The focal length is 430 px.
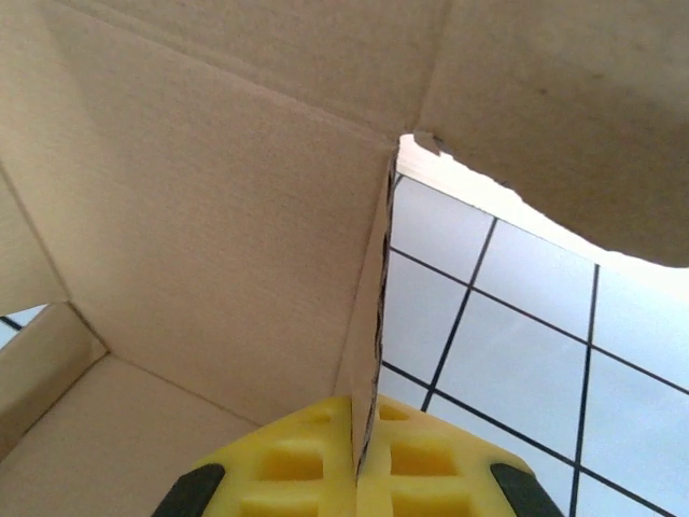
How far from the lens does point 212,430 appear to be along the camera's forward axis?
9.16 inches

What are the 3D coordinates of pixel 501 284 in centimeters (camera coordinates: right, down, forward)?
(13.0, 1.8, 35.1)

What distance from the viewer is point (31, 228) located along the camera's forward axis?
0.551 feet

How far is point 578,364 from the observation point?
313 millimetres

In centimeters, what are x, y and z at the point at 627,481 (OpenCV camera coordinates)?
(17.7, 13.7, 26.3)

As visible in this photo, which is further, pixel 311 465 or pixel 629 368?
pixel 629 368

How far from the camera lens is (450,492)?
57 mm

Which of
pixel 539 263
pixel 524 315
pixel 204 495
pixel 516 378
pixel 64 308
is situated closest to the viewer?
pixel 204 495

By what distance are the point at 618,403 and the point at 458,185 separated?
0.22 meters

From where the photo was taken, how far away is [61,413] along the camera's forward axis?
23.0 centimetres

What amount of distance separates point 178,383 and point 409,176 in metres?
0.28

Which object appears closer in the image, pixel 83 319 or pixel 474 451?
pixel 474 451

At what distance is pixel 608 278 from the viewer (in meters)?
0.38

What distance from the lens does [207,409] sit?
0.794ft

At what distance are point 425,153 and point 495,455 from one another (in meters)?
0.36

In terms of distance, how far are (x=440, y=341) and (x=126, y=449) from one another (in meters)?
0.21

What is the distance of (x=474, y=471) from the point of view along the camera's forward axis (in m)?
0.06
